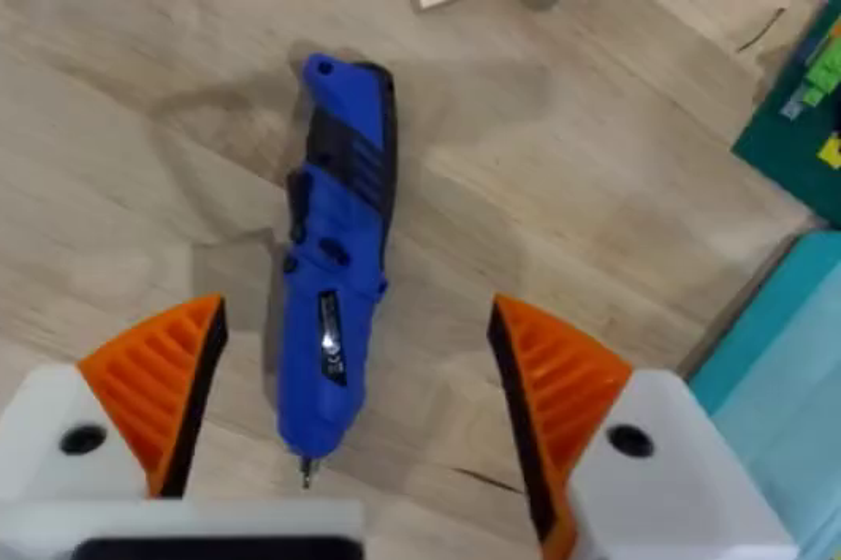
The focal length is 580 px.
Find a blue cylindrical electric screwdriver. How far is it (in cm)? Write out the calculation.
Location: (336, 271)
Edge pixels: (323, 457), (349, 62)
Size in the image = sqrt((349 - 323)^2 + (457 - 62)^2) = 396 px
True size ≈ 19.7 cm
Depth = focal length * true size / size in the image = 580 * 19.7 / 396 = 28.9 cm
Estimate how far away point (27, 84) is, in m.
0.27
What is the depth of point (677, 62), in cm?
32.0
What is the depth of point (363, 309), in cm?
28.8
